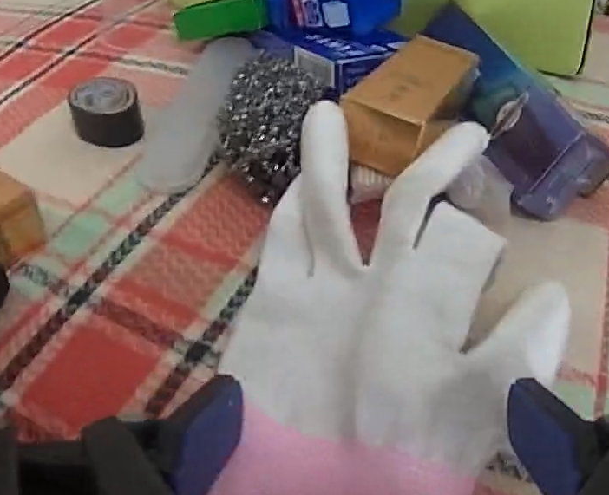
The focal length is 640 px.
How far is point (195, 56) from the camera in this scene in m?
0.360

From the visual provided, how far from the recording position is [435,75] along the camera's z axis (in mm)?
239

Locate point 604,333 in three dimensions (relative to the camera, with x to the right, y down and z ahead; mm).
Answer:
(100, 30, 199)

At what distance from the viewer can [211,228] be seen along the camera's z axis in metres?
0.241

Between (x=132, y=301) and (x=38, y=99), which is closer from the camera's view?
(x=132, y=301)

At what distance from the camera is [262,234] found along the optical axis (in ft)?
0.783

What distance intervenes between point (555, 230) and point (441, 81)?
7.4 centimetres

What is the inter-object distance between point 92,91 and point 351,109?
0.150 meters

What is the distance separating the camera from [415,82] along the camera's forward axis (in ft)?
0.759

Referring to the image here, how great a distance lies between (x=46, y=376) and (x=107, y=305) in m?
0.034

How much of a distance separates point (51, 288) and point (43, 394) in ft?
0.157

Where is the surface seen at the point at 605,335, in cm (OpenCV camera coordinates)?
(10.0, 3.0, 19.8)

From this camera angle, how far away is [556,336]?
0.169 meters

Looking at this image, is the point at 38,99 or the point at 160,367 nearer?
the point at 160,367

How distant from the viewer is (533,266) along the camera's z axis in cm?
22.6

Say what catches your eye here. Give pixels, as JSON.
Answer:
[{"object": "white glove", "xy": [389, 277]}]

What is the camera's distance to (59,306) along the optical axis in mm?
210

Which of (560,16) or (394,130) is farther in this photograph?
(560,16)
